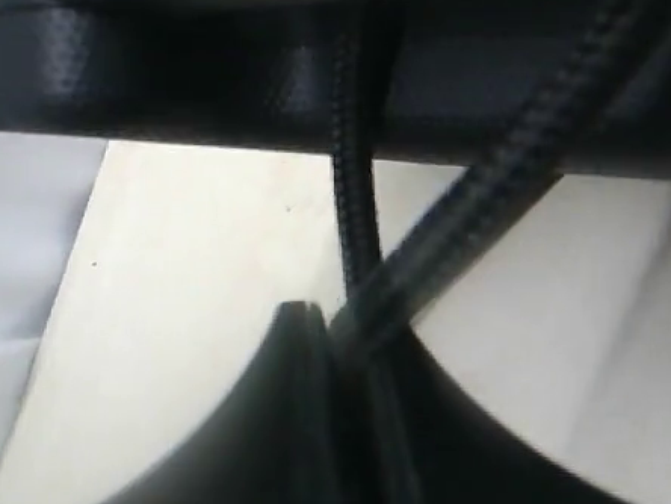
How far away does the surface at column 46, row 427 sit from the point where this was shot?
45.8 cm

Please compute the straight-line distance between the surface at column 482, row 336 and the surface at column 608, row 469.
6.3 cm

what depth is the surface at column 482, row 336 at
29.4 cm

